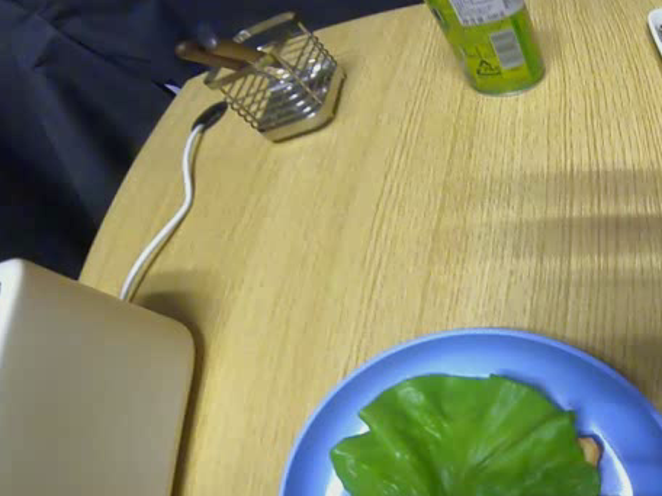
- larger camera distance the spot at 394,382 or the spot at 505,151: the spot at 505,151
- the plate seen at 652,493 distance from lens: 135 mm
- the spot at 280,168 rearward offset from the spot at 286,418: 142 mm
- the toaster seen at 74,421 z distance from camera: 242 mm
- the spot at 417,119 depth value: 366 mm
- the spot at 466,366 depth estimate: 219 mm
